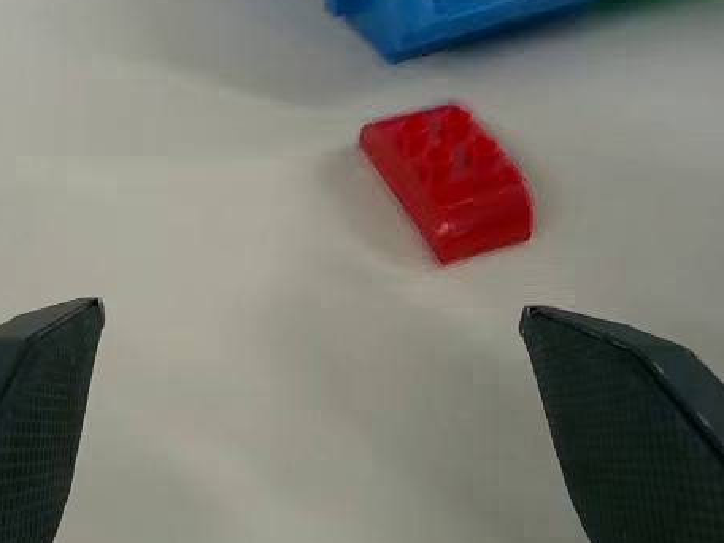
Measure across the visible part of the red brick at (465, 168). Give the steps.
Actual span ≈ 3.3 cm
Edge pixels: (406, 210), (500, 145)
Apparent span = √((500 - 406)² + (210 - 145)²) = 114 px
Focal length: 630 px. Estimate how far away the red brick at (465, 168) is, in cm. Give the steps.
Distance = focal length × actual span / apparent span = 630 × 3.3 / 114 = 18.2 cm
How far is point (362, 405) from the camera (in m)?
0.136
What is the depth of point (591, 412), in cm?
8.2
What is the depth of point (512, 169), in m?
0.174
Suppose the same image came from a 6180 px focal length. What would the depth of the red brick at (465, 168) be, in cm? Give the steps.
Distance = focal length × actual span / apparent span = 6180 × 3.3 / 114 = 178.9 cm
